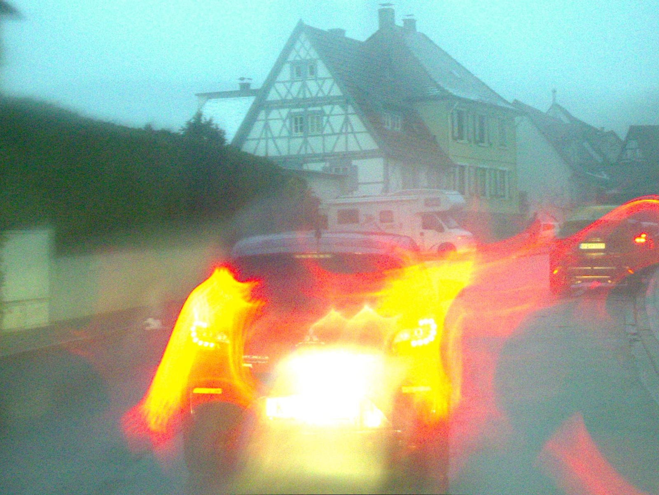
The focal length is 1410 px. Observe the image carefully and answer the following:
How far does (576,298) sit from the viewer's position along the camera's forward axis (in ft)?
96.3

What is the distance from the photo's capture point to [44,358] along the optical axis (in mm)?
17073

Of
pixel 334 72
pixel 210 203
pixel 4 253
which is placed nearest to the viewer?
pixel 4 253

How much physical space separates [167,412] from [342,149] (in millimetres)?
57222

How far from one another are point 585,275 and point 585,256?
0.41 m

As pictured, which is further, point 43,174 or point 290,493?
point 43,174

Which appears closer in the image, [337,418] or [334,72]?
[337,418]

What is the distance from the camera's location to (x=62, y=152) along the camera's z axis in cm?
2087

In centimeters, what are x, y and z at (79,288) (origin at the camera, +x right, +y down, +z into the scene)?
(-390, 63, 2208)

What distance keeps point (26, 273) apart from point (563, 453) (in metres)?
11.6

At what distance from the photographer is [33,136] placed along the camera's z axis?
19.8 metres

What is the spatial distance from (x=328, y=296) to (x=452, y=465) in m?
1.14

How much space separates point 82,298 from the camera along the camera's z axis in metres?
22.2

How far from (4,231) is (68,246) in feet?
9.55

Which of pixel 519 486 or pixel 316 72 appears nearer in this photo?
pixel 519 486

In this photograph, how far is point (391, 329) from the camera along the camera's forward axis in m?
7.80

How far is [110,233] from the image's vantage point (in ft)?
76.2

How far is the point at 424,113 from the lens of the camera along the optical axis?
7050 centimetres

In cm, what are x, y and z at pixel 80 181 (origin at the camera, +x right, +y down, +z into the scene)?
(-383, -101, 2172)

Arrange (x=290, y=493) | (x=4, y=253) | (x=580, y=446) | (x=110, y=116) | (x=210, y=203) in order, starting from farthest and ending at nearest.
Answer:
(x=210, y=203)
(x=110, y=116)
(x=4, y=253)
(x=580, y=446)
(x=290, y=493)

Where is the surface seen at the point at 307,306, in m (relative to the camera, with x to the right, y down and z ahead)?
(-0.12, 0.32, 7.79)

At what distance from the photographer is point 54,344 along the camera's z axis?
18.0m

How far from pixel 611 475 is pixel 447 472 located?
1.58 m
